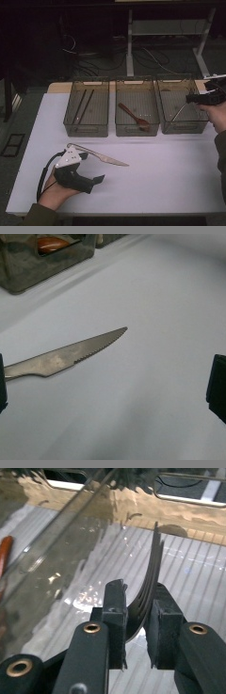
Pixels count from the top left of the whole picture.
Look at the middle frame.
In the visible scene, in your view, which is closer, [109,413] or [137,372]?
[109,413]

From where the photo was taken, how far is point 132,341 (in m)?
0.208

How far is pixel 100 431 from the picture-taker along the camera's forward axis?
5.65 inches

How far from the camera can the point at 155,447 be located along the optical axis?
0.478 ft

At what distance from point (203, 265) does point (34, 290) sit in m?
0.276

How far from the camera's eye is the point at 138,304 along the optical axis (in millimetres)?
251

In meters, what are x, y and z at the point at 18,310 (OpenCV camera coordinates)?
(-0.097, -0.037, 0.203)

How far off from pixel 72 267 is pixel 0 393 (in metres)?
0.236

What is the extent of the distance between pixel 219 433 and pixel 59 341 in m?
0.148

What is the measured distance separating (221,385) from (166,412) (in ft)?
0.292

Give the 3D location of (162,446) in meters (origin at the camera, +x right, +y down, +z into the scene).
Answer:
(0.034, 0.069, 0.148)

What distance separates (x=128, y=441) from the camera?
144 mm

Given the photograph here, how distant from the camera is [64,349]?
182 millimetres

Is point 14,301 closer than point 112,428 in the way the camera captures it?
No

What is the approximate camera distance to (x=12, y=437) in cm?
12.7

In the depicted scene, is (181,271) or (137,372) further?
(181,271)

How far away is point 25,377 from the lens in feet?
0.513
